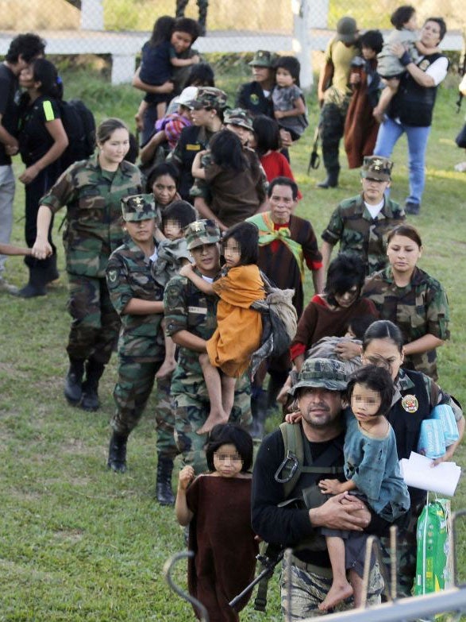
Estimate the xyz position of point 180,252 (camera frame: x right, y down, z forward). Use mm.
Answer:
(-293, -329, 11966)

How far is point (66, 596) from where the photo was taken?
1020cm

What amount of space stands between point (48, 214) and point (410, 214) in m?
11.4

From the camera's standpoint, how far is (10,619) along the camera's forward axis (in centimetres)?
981

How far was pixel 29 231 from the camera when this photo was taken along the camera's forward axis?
60.5 ft

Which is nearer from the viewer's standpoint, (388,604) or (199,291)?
(388,604)

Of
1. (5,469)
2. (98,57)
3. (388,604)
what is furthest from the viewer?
(98,57)

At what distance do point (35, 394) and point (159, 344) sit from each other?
10.2ft

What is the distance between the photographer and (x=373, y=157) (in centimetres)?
1456

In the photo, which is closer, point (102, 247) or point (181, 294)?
point (181, 294)

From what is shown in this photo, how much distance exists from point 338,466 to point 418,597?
3.37 m

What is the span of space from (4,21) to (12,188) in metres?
11.4

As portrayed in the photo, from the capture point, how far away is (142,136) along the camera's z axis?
21.9 m

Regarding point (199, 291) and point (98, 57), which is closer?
point (199, 291)

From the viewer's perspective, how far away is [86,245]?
1441cm

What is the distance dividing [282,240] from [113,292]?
6.14ft

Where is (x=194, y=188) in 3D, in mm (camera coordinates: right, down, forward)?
(-270, -868, 15173)

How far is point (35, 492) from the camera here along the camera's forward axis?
40.6 feet

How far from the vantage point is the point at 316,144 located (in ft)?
82.9

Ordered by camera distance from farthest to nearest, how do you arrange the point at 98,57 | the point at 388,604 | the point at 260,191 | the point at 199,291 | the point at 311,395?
1. the point at 98,57
2. the point at 260,191
3. the point at 199,291
4. the point at 311,395
5. the point at 388,604

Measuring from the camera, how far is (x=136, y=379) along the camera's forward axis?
12400 millimetres

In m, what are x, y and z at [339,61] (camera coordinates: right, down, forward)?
(1.22, -2.85, 24.47)

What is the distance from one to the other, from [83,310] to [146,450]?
1220mm
